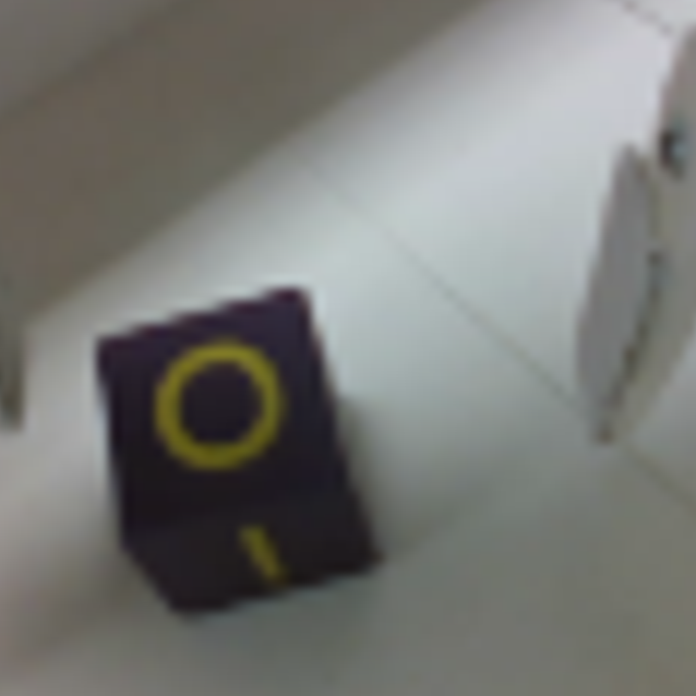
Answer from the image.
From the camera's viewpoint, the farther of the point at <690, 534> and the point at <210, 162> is the point at <210, 162>.
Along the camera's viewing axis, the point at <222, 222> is 254 mm out.
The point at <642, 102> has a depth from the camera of 253 mm.
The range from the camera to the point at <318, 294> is 241 mm.
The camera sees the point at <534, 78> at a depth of 261 mm.
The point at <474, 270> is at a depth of 238 mm.
